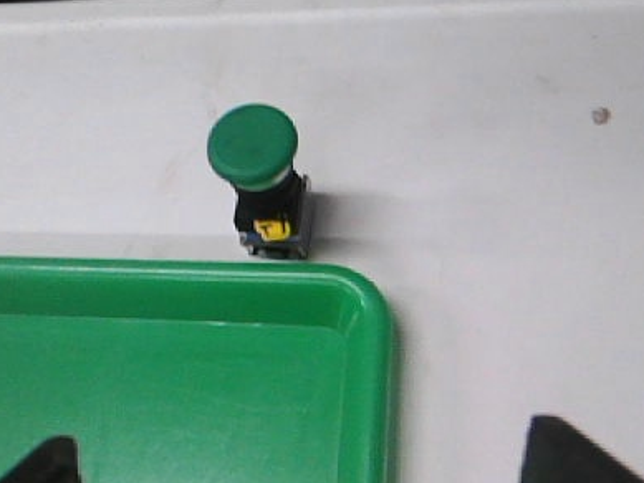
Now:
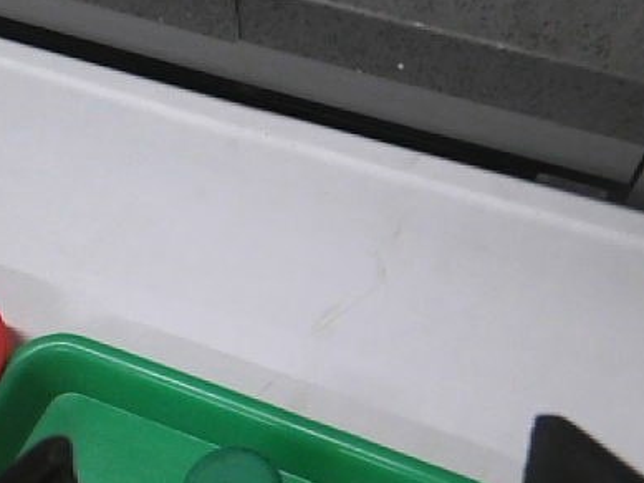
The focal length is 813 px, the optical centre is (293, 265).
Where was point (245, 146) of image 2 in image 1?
[54, 39]
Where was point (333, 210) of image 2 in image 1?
[153, 72]
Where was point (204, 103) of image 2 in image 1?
[3, 11]
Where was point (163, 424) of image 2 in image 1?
[35, 314]
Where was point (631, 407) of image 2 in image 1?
[470, 160]
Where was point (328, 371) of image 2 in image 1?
[181, 218]
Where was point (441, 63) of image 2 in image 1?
out of view
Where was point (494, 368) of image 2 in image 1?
[336, 166]
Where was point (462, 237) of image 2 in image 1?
[281, 57]
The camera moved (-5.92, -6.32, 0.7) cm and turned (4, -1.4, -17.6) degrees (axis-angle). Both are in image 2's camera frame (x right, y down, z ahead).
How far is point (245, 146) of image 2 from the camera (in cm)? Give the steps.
Match in image 1: (54, 39)
Lens distortion: small
With the camera's turn undone = (54, 39) rotated by (-4, 1.4, 17.6) degrees = (148, 43)
Shift in y = 43 - 146 = -103 px
Pixels from centre = 43 - 265 = -222 px
Depth = (focal length * move down - pixels from centre * move ahead) / shift = (813 * (-6.32) - (-222) * 0.7) / (-103) = (-5138.16 - (-155.4)) / (-103) = -4982.76 / (-103) = 48.4 cm
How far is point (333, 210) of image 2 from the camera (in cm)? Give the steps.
Match in image 1: (153, 72)
Lens distortion: small
With the camera's turn undone = (153, 72) rotated by (-4, 1.4, 17.6) degrees = (230, 101)
Shift in y = 101 - 210 = -109 px
Pixels from centre = 101 - 265 = -164 px
Depth = (focal length * move down - pixels from centre * move ahead) / shift = (813 * (-6.32) - (-164) * 0.7) / (-109) = (-5138.16 - (-114.8)) / (-109) = -5023.36 / (-109) = 46.1 cm
